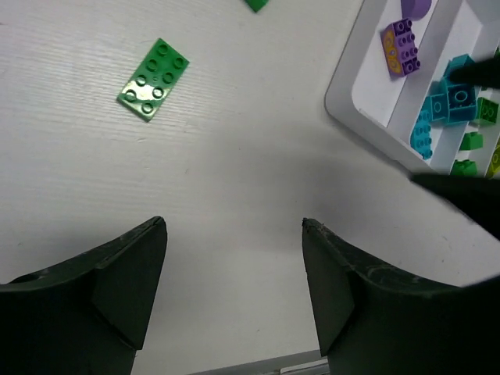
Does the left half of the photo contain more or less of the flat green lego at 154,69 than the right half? more
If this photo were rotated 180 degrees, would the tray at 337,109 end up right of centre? no
